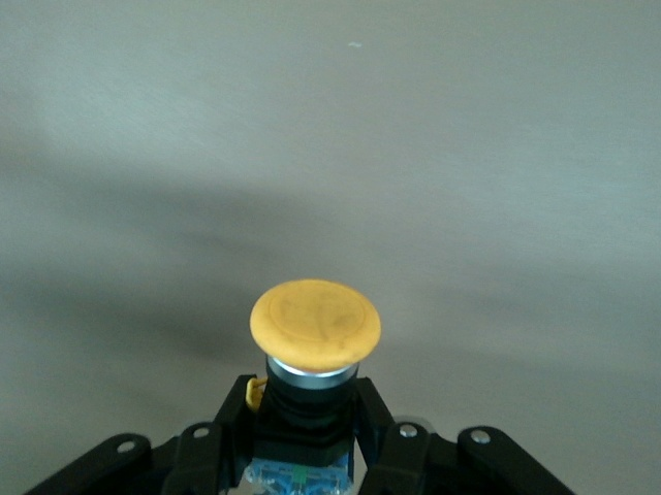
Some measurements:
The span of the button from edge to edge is 0.040 meters.
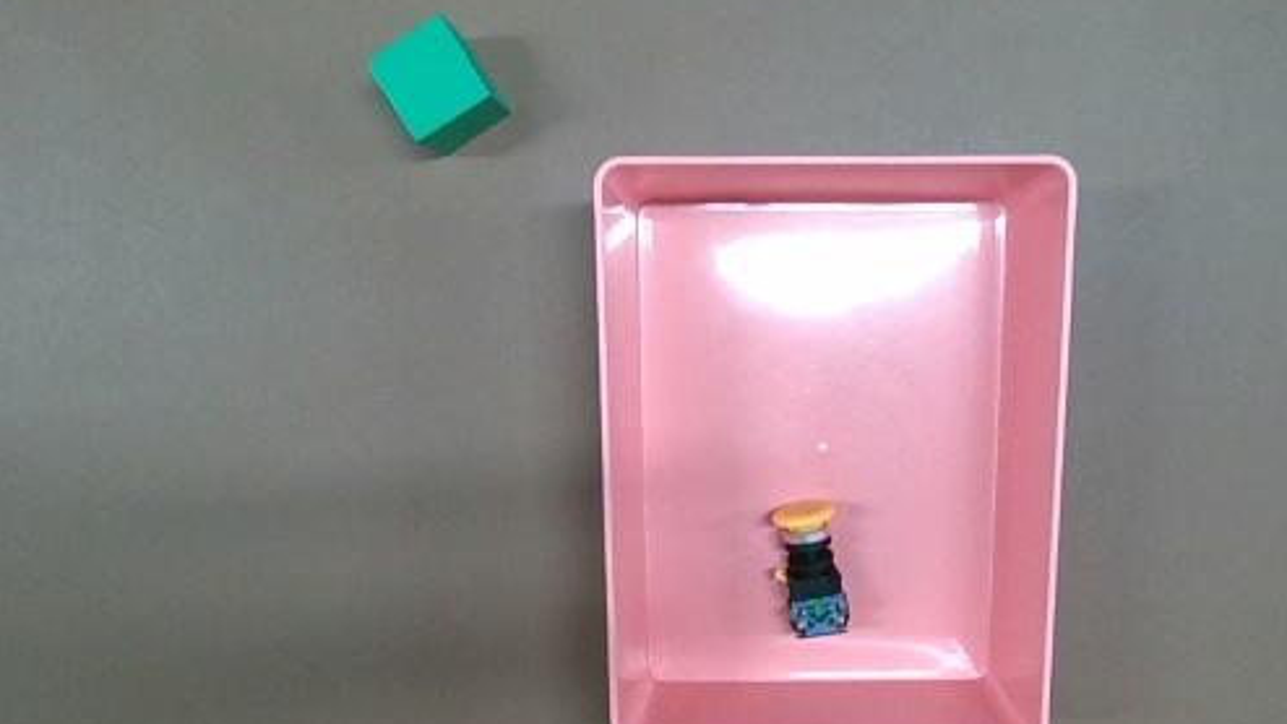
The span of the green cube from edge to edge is 0.052 meters.
